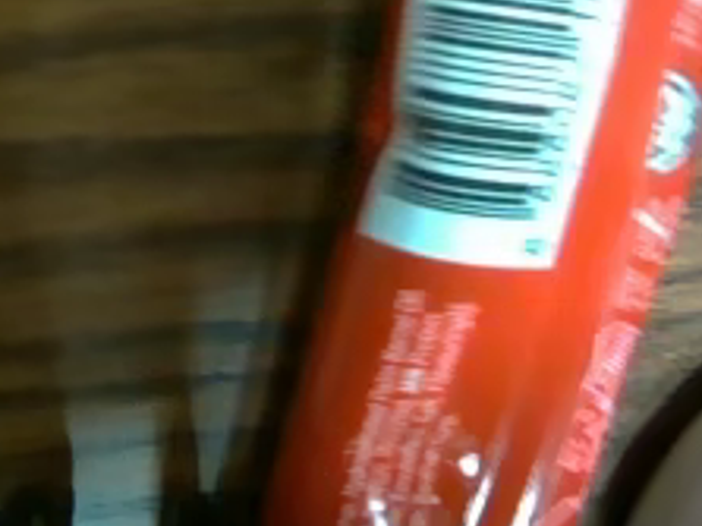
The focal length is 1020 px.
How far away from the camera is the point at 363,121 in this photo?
87 millimetres

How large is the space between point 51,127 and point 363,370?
0.032 metres

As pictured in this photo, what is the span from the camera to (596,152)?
83 mm

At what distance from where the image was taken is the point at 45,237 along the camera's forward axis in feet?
0.272

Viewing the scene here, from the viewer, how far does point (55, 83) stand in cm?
7.8

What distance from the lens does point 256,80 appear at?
0.083m

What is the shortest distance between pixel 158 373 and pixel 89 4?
3.4 centimetres

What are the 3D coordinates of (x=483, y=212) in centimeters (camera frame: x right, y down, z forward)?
(1.0, -0.4, 8.2)

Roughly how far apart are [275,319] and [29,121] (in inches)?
1.13

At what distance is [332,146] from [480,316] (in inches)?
0.71

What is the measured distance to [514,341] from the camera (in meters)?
0.086

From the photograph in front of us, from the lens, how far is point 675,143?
0.088m

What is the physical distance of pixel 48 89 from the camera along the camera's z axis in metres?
0.078

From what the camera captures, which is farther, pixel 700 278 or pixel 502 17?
pixel 700 278

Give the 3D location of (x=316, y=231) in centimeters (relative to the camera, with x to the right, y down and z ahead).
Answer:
(-0.3, -0.3, 9.1)

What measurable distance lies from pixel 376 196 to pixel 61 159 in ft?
0.084

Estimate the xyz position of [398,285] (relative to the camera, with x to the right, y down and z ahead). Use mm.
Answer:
(3, 2, 84)

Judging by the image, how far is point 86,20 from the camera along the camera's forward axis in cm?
7.6

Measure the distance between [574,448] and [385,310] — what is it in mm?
22
